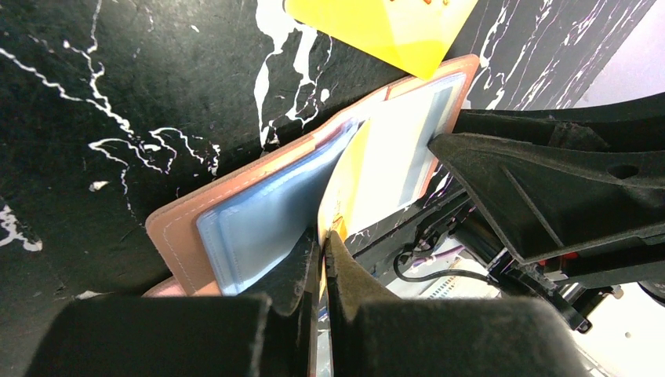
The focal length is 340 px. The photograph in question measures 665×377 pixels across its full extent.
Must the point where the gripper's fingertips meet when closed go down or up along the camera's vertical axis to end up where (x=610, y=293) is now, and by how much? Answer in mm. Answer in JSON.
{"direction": "down", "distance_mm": 77}

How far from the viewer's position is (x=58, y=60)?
0.062 m

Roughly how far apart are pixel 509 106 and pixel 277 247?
0.758 feet

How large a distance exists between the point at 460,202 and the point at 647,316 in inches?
7.57

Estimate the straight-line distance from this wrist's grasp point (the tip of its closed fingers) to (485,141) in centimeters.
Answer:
9.0

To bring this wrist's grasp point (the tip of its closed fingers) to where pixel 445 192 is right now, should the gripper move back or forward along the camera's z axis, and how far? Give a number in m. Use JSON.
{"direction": "forward", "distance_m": 0.166}

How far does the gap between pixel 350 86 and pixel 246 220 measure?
61 millimetres

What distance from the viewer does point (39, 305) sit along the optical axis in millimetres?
94

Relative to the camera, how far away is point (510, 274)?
0.342 m

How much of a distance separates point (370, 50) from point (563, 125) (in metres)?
0.115

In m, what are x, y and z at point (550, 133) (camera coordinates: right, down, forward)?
(0.112, -0.029, 0.168)

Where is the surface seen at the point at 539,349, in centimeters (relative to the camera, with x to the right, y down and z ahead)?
(1.9, 1.4, 3.0)

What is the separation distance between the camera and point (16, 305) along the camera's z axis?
8.9cm

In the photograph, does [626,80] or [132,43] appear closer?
[132,43]

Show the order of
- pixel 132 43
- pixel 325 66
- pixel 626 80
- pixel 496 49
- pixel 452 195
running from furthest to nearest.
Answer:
pixel 626 80
pixel 452 195
pixel 496 49
pixel 325 66
pixel 132 43

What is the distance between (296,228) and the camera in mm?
143

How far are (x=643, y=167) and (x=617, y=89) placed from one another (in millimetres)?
469

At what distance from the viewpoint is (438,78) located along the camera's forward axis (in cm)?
15.2

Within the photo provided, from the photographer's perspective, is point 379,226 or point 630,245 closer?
point 630,245

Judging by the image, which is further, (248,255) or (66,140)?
(248,255)

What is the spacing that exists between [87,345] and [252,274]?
11.3cm

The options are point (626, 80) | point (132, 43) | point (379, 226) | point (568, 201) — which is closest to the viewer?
point (132, 43)

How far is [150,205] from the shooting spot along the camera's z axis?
0.097 meters

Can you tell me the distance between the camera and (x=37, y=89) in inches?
2.45

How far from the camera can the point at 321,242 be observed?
124mm

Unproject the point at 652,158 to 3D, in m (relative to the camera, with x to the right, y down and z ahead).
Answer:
(0.127, -0.013, 0.130)

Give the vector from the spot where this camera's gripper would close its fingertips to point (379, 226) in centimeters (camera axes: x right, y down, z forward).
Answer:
(4.1, 0.8, 10.2)
